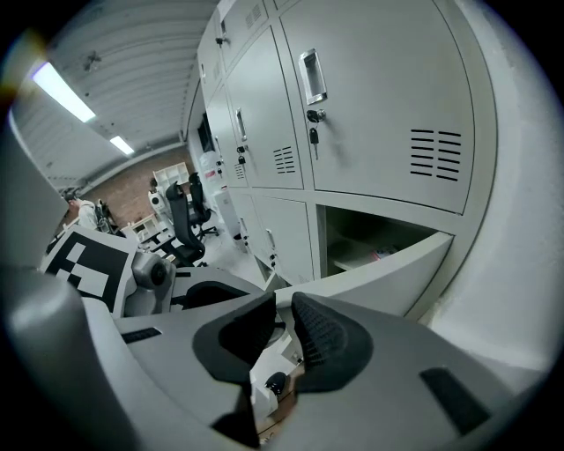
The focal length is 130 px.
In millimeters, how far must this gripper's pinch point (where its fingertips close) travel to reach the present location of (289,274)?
542

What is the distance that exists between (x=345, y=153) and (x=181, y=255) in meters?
1.44

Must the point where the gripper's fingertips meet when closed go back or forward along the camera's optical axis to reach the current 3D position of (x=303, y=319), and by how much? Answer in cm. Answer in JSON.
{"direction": "back", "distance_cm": 1.8}

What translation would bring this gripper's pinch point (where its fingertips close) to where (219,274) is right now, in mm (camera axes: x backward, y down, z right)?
(-27, -1, -64)

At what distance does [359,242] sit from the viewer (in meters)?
0.47

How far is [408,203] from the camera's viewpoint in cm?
15.6

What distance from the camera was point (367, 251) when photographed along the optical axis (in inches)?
16.69

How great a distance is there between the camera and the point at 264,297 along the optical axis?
0.10 metres

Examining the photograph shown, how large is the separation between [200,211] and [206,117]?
238.9 centimetres

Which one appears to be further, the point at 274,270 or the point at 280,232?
the point at 274,270

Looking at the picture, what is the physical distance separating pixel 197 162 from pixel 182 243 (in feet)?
10.98

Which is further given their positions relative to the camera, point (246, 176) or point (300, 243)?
point (246, 176)

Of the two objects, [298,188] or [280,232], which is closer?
[298,188]

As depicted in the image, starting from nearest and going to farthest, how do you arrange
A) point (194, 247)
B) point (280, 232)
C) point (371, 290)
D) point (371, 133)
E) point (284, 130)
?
point (371, 290) < point (371, 133) < point (284, 130) < point (280, 232) < point (194, 247)

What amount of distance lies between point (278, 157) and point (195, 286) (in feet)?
1.07

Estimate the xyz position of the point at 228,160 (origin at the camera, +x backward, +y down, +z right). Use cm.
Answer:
(-56.8, -31.3, -26.5)

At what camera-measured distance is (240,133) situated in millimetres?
396

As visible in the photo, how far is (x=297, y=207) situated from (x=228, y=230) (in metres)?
1.72

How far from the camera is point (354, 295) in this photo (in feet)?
0.37

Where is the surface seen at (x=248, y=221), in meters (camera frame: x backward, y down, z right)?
(-0.715, -0.028, -0.201)

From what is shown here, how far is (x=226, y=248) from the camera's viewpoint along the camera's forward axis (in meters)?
2.12

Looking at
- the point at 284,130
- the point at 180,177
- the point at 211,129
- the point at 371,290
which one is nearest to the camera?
the point at 371,290

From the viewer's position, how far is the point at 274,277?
751 mm

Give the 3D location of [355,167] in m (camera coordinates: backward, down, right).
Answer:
(-0.197, -0.099, 0.119)

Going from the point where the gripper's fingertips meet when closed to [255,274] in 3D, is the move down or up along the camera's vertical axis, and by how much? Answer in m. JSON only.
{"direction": "down", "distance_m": 0.498}

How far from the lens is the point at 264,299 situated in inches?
3.68

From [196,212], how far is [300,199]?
2.60 metres
